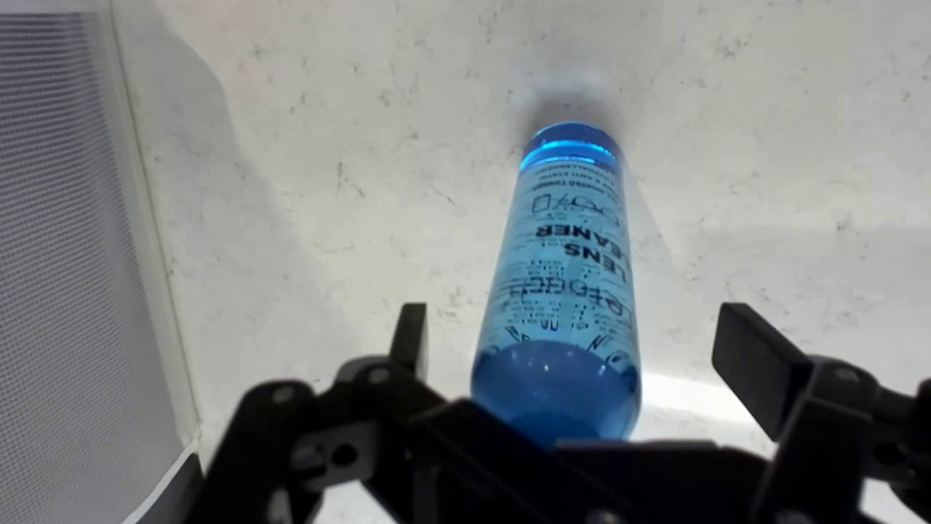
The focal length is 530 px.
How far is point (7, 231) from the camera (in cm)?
22.0
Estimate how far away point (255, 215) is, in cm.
31.4
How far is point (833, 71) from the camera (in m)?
0.223
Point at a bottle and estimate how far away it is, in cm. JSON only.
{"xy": [557, 357], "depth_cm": 12.9}
